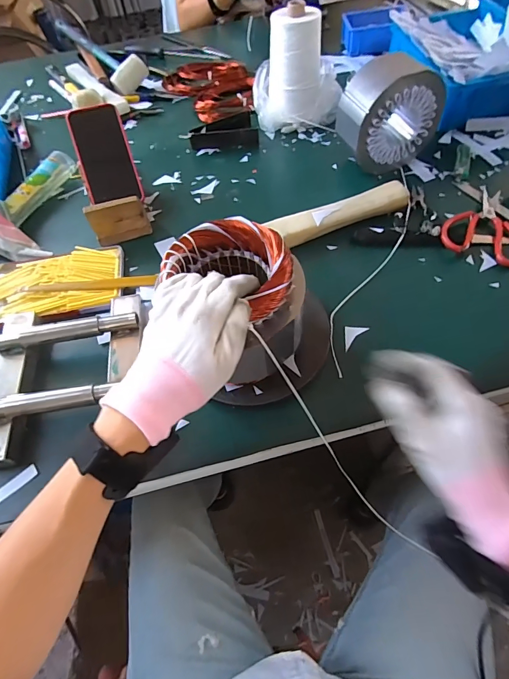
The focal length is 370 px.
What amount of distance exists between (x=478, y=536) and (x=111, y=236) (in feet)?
1.866

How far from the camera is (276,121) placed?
0.713m

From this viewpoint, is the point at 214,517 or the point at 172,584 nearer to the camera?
the point at 172,584

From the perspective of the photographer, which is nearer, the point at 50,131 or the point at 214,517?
the point at 50,131

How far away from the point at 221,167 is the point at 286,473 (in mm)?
802

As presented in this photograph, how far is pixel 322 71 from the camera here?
705mm

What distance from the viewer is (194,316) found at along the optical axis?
291mm

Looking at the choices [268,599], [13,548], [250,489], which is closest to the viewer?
[13,548]

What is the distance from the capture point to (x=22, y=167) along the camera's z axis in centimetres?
72.8

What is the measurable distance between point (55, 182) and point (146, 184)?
6.23 inches

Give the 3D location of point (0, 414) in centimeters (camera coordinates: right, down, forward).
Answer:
(-27.1, 8.0, 40.0)

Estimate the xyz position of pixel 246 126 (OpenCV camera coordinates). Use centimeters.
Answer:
(-1.6, -41.0, 72.2)

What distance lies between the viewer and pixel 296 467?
106.5 cm

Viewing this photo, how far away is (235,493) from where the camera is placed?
1029 mm

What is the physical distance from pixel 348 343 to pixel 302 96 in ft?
1.648

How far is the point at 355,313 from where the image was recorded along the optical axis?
485 mm

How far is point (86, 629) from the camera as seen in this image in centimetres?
57.7

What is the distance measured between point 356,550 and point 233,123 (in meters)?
1.032

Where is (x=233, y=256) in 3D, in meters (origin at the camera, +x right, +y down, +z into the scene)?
(-0.022, -0.090, 0.407)

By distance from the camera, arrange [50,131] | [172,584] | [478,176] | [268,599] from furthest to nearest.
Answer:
[268,599] > [50,131] > [478,176] > [172,584]

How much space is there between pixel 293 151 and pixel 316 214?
0.719 ft

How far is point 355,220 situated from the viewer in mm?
552

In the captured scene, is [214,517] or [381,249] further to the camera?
[214,517]
